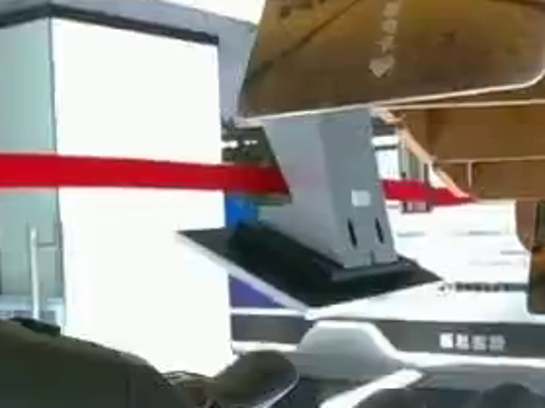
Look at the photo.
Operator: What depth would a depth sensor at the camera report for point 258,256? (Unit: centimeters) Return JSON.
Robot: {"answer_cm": 143.0}
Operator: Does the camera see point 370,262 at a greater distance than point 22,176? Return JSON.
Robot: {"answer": true}
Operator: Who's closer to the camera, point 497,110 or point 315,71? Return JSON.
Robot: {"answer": "point 315,71"}
